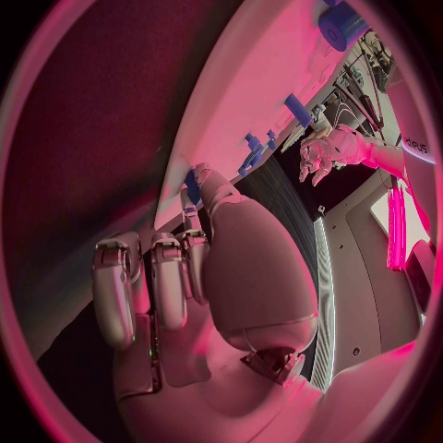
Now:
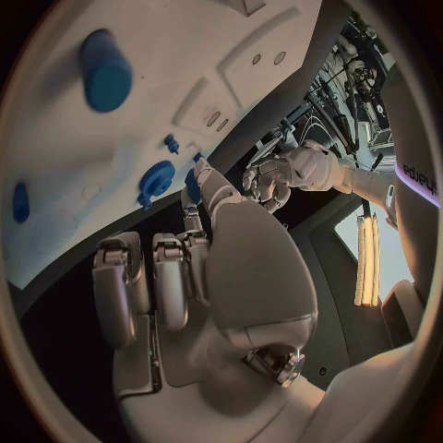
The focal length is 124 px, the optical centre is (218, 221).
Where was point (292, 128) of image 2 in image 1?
[322, 108]
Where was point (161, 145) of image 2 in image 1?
[264, 134]
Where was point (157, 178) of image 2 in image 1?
[257, 154]
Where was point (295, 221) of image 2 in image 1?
[332, 202]
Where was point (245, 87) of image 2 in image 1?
[304, 99]
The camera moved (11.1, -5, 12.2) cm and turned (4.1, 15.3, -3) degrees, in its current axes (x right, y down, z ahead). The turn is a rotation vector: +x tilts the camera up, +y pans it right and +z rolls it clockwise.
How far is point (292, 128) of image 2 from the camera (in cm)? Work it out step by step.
Match in image 1: (322, 108)
Lens distortion: too large to triangulate
Depth ≈ 105.0 cm
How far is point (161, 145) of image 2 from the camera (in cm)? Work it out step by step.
Match in image 1: (264, 134)
Lens distortion: too large to triangulate
Depth ≈ 13.5 cm
